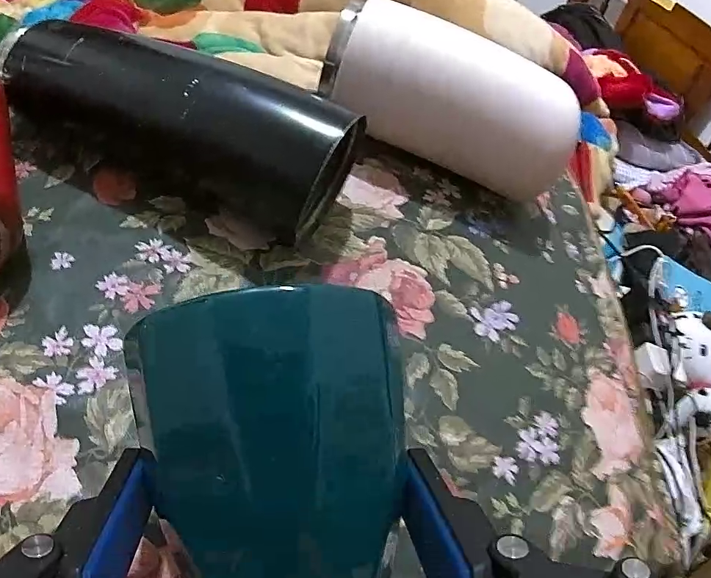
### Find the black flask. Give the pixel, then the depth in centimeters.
(x=187, y=112), 15.9 cm

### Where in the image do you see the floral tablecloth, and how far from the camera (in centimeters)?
(x=496, y=383), 19.3 cm

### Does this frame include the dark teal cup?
yes

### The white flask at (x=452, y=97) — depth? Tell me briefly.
Somewhere near 21.6 cm.

